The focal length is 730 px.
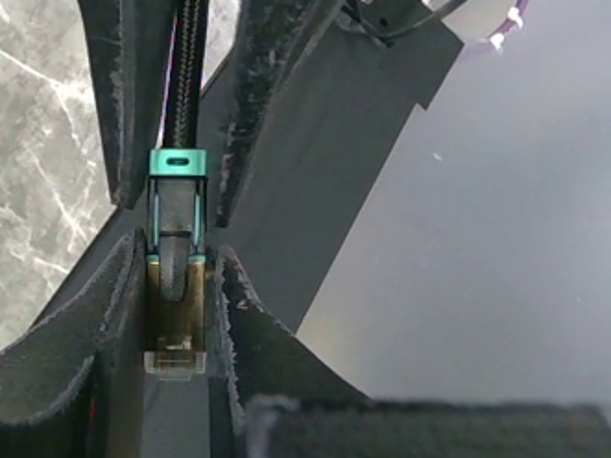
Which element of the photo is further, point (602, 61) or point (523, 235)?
point (602, 61)

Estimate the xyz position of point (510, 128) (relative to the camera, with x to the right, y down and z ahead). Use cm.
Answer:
(13.8, -6.9, 51.0)

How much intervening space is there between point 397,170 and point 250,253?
11.6 cm

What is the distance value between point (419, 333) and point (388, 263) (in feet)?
0.15

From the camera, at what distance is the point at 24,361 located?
0.08 meters

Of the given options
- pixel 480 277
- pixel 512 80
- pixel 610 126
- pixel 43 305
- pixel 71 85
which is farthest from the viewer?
pixel 610 126

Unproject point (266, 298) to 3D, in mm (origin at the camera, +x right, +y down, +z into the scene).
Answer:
(-22, 37, 395)

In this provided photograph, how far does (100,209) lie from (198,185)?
0.24 metres

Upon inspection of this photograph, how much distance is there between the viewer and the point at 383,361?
0.43 metres

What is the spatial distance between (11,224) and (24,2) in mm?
119

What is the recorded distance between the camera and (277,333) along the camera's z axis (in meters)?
0.10

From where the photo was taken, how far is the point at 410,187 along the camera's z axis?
18.05 inches

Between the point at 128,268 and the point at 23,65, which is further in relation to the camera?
the point at 23,65

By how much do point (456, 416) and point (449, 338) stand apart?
42.9 centimetres

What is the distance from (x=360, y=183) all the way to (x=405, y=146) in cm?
4.4

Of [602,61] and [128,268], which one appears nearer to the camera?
[128,268]

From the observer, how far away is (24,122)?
1.140 ft

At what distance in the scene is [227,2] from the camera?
16.48 inches

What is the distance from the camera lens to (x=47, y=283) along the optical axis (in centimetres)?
34.2

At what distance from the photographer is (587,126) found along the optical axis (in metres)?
0.55

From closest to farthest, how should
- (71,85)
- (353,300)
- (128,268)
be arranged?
(128,268), (71,85), (353,300)

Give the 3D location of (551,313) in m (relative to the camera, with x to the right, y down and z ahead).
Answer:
(0.157, 0.053, 0.497)

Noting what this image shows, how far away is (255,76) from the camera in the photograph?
114 millimetres
